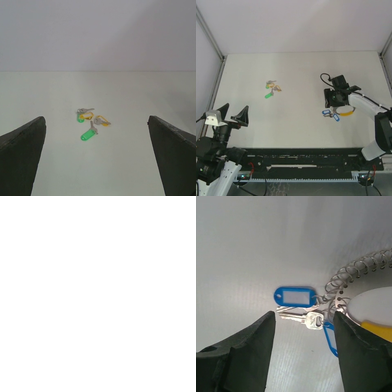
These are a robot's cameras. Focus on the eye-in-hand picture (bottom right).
The bare silver key @ x=313, y=319 and the blue-tagged key @ x=294, y=296: distance? Use a full sentence.
As the crow flies, the bare silver key @ x=313, y=319 to the blue-tagged key @ x=294, y=296 is 3.6 centimeters.
Quick one: depth of the blue-tagged key @ x=294, y=296? Use a full sentence.
The camera sees the blue-tagged key @ x=294, y=296 at a depth of 19.9 centimeters.
For my depth test, please say which of the bare silver key @ x=313, y=319 and the spot at pixel x=202, y=353 is the farther object. Use a full sentence.
Checking the bare silver key @ x=313, y=319 against the spot at pixel x=202, y=353, the farther from the camera turns out to be the bare silver key @ x=313, y=319.
Pick the nearer of the spot at pixel x=198, y=282 and the spot at pixel x=384, y=336. Use a full sentence.
Of the spot at pixel x=198, y=282 and the spot at pixel x=384, y=336, the lower depth value goes to the spot at pixel x=384, y=336.
the spot at pixel x=242, y=235 or the spot at pixel x=234, y=293 nearer to camera
Use a full sentence.
Comparing how far the spot at pixel x=242, y=235 and the spot at pixel x=234, y=293 are from the camera, the nearer is the spot at pixel x=242, y=235.
Measure the spot at pixel x=242, y=235 to the spot at pixel x=323, y=293, straight line. Use a full sentence.
The estimated distance from the spot at pixel x=323, y=293 to the spot at pixel x=242, y=235 is 10.4 centimeters.
How much distance separates the camera from the spot at pixel x=323, y=293? Use a full sentence.
Relative to the camera, the spot at pixel x=323, y=293 sits at a depth of 19.2 centimeters.
Depth estimate for the spot at pixel x=375, y=322, please. Use a full sentence.
From the viewpoint of this photo, the spot at pixel x=375, y=322 is 19.2 centimeters away.
